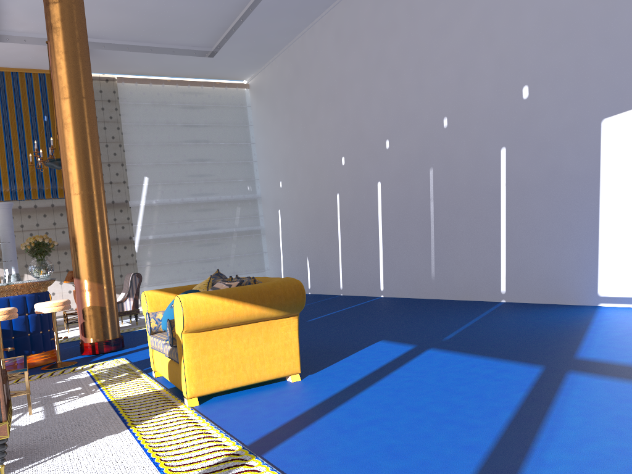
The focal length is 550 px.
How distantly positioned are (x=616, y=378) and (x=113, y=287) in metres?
6.09

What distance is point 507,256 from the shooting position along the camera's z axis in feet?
25.1

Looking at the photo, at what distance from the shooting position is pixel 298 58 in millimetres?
12406

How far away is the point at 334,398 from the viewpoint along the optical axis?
383 centimetres

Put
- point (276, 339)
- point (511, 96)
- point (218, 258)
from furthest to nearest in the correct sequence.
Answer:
point (218, 258) → point (511, 96) → point (276, 339)

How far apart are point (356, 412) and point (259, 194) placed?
11966 mm

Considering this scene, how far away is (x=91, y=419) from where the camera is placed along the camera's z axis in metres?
3.96

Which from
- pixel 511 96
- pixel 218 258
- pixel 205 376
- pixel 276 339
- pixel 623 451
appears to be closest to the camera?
pixel 623 451

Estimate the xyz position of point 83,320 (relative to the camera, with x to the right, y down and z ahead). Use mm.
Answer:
(-3189, 1014, 7133)

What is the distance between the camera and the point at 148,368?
18.9ft

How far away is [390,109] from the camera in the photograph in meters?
9.63

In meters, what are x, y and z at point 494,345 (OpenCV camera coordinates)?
(1.51, 0.93, 4.98)

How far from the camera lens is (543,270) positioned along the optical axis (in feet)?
23.4

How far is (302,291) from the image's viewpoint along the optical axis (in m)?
4.32

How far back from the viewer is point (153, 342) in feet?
16.3

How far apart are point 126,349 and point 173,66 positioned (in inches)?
327

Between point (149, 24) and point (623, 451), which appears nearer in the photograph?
point (623, 451)

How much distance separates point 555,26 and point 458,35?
1.70m

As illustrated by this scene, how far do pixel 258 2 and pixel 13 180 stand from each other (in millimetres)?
6724

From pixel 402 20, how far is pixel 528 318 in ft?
18.1

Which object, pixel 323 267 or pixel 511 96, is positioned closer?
pixel 511 96

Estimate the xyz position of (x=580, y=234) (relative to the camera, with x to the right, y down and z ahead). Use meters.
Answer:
(3.05, -0.10, 6.61)

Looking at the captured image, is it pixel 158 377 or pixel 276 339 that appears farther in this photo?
pixel 158 377
